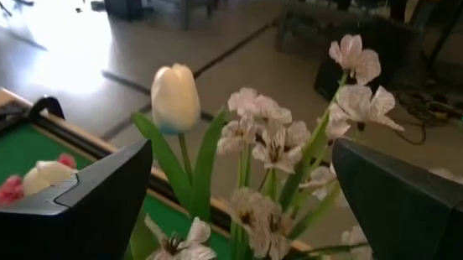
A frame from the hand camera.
Okay, and how long is the white tulip bud at (175,95)? (in inches)
1.7 in
Who's closer to the camera, the pink flower at (9,191) or the thin green stem at (180,135)?
the thin green stem
How much is the width of the white tulip bud at (175,95)? (in inches)
1.2 in
I want to know how far the white tulip bud at (175,95) is from the camera. (in inches)
6.8 in
